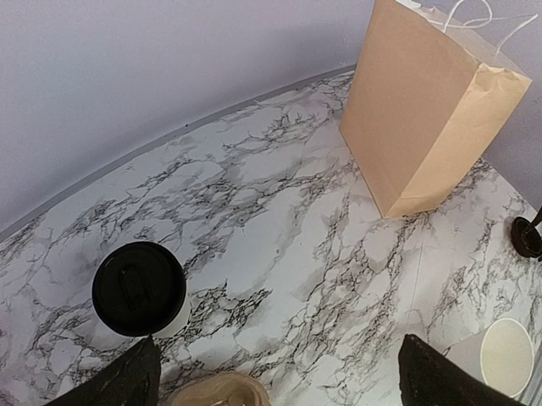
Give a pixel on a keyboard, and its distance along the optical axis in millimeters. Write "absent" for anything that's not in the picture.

absent

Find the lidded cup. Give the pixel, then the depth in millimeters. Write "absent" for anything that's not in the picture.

(138, 288), 214 mm

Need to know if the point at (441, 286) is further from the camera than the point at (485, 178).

No.

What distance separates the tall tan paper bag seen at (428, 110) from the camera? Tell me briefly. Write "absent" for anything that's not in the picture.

Estimated at 283 mm.

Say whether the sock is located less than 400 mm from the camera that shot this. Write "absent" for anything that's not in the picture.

absent

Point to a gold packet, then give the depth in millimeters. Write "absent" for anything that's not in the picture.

absent

